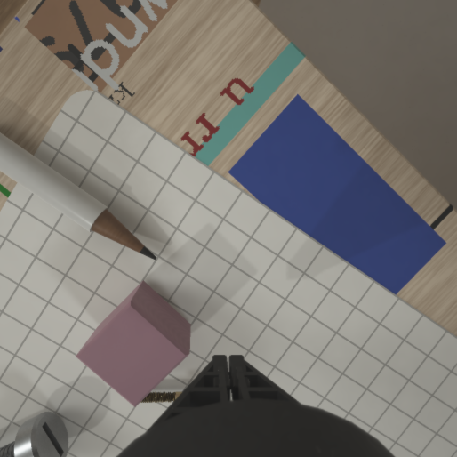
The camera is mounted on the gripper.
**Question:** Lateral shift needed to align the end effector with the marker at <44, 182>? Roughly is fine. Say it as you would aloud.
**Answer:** left: nine centimetres

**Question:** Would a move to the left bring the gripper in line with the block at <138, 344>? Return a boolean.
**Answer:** true

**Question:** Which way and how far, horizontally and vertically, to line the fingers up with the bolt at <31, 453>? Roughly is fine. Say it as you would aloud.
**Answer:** left: ten centimetres, down: five centimetres

